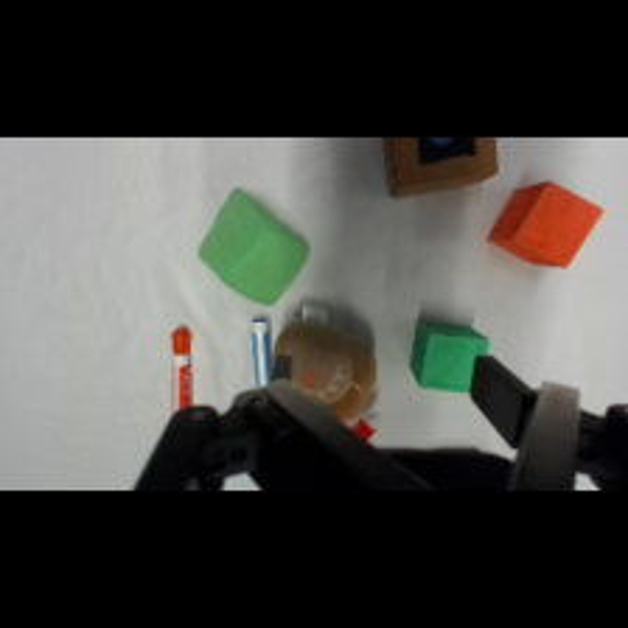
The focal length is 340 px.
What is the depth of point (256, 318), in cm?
36.9
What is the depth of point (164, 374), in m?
0.39
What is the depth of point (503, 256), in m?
0.34
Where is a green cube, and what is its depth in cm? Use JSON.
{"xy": [250, 250], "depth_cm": 30.9}
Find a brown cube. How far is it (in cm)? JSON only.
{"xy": [416, 164], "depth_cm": 29.6}
